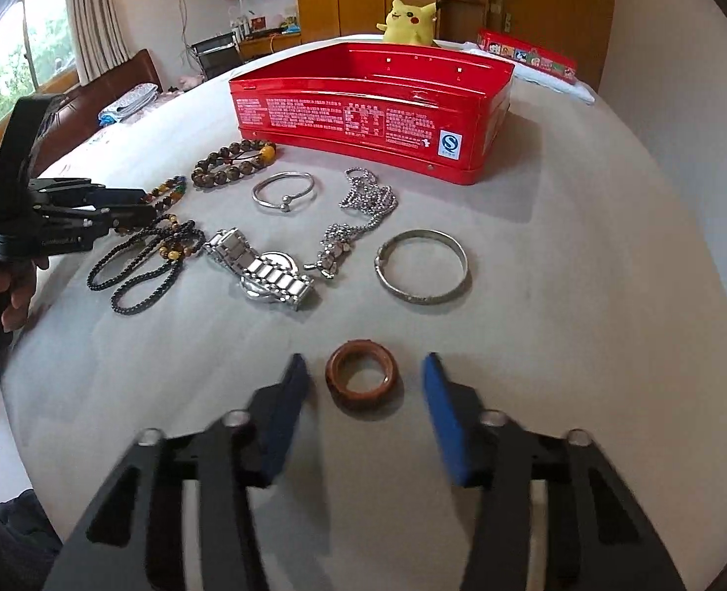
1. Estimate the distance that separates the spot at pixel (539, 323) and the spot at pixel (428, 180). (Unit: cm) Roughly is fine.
around 13 cm
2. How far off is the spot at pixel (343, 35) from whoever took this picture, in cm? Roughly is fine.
around 167 cm
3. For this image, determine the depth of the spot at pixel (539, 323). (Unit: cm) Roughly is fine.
around 13 cm
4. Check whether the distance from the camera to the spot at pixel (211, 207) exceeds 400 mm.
no
